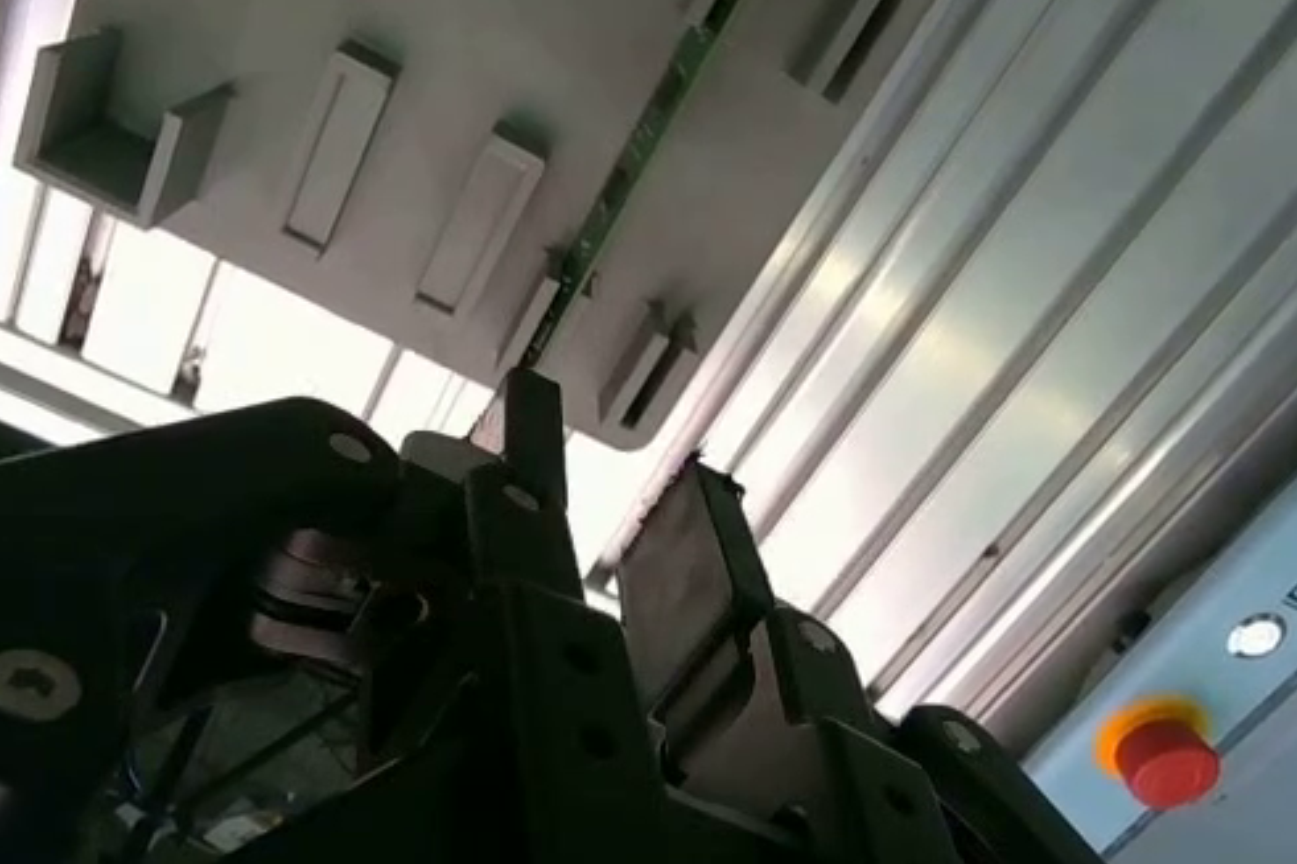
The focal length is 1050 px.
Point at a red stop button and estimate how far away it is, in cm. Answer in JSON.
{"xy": [1166, 762], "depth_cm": 34.1}
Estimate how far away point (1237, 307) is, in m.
0.322
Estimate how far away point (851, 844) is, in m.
0.089
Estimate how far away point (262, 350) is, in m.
0.345
